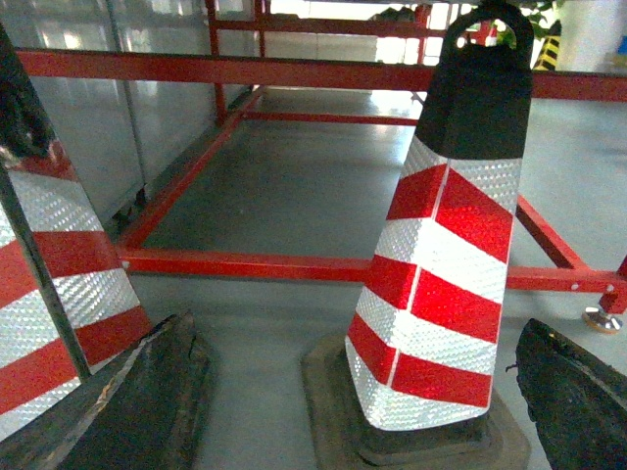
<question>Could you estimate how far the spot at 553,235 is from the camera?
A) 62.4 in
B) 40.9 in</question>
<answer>B)</answer>
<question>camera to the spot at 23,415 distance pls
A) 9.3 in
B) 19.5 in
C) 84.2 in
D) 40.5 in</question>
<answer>B)</answer>
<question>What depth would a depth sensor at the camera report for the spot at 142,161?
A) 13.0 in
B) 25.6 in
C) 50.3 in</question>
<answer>C)</answer>
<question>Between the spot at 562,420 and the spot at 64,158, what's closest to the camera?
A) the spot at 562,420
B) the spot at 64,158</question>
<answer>A)</answer>
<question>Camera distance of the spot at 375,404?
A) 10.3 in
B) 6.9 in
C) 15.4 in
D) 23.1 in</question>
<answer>D)</answer>
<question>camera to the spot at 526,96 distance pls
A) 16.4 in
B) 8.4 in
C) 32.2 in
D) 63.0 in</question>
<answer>A)</answer>
